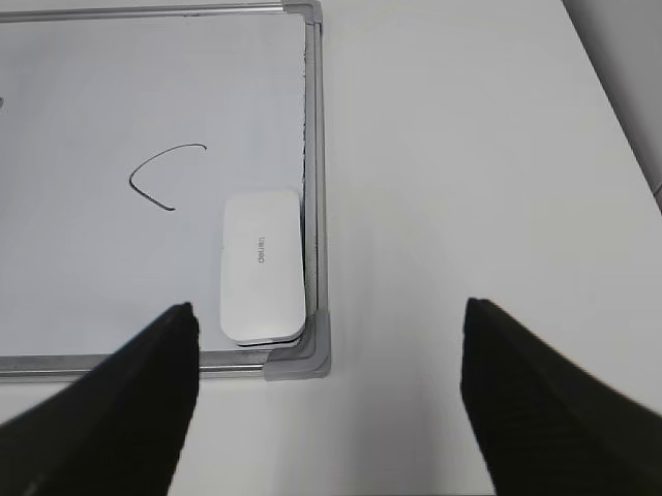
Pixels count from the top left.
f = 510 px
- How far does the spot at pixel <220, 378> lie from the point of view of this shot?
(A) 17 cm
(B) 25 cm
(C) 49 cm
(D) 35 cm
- D
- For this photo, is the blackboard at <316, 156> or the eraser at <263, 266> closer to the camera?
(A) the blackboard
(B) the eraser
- B
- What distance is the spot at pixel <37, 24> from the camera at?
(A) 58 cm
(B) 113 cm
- A
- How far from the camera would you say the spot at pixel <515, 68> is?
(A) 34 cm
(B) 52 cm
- B
